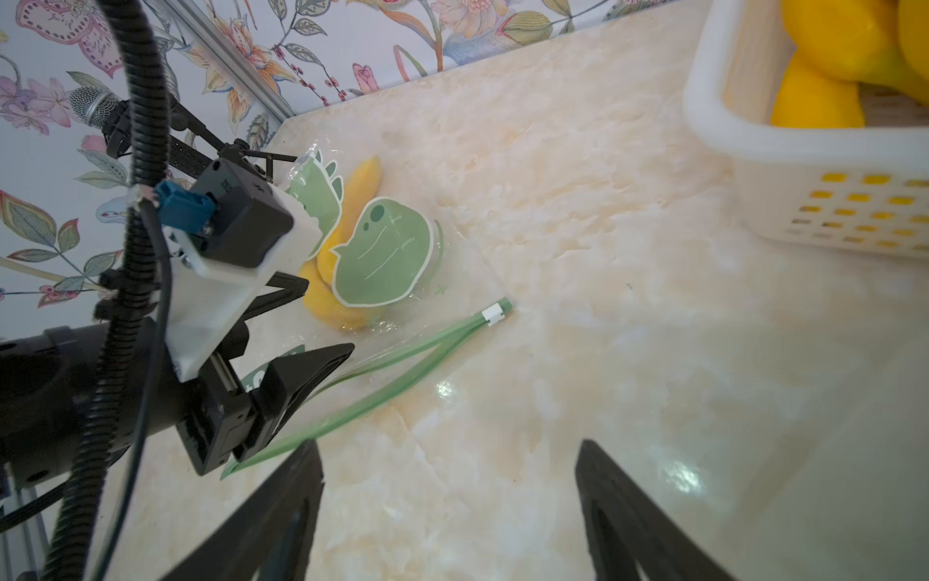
**Question:** Relative to my gripper, is the basket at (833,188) on the left or the right?
**Answer:** right

**Question:** For the tool to point directly at the basket, does it move up or down in the camera picture?
**Answer:** up

**Question:** Advance the TCP 10 cm along its approach direction: would it remain short of the basket? Write 1 for yes and 0 for no.
**Answer:** 0

